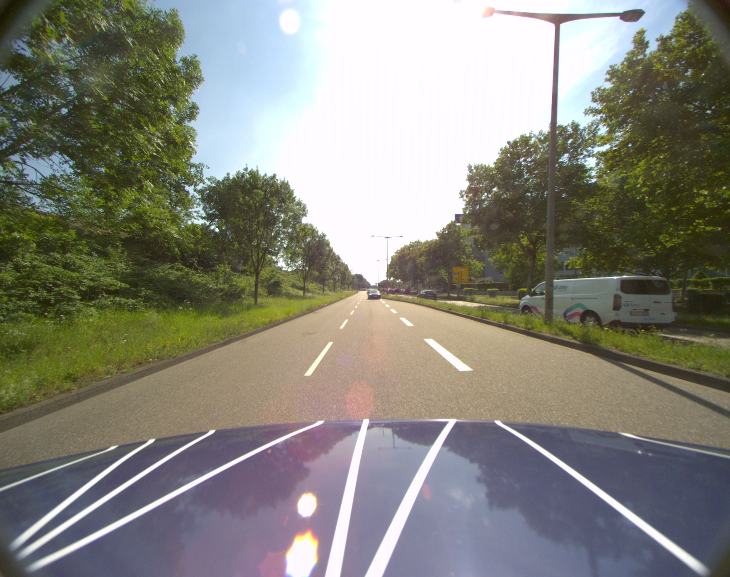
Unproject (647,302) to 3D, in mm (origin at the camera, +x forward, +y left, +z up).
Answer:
(7116, -7812, -313)

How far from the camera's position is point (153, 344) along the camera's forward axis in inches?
259

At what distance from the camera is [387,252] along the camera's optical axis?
42.3m

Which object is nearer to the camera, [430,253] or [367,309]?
[367,309]

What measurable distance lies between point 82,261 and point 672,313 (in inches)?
871

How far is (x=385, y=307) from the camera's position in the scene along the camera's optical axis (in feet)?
74.3

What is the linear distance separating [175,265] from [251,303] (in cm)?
568

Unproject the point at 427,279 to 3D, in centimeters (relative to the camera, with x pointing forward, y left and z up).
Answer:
(7491, -1769, 334)

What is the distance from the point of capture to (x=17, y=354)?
5.68m

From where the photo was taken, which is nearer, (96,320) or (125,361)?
(125,361)

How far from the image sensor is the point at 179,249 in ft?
68.1

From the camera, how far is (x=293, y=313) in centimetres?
1562

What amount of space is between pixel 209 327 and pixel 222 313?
3.44 meters

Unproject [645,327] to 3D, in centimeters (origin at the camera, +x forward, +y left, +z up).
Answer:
(711, -773, -99)

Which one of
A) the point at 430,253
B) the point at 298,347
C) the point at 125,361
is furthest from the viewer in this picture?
the point at 430,253

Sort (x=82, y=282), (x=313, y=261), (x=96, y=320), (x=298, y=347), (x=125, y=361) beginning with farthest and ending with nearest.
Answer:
(x=313, y=261) → (x=82, y=282) → (x=96, y=320) → (x=298, y=347) → (x=125, y=361)

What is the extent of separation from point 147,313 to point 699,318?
18927 mm

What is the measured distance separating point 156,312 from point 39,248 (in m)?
5.05

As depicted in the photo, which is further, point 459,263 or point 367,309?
point 459,263

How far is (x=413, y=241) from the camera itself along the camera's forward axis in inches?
3073

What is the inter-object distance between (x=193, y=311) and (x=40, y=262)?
6.02 meters

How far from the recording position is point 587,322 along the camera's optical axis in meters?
8.94

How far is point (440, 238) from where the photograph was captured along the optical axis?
46.5m
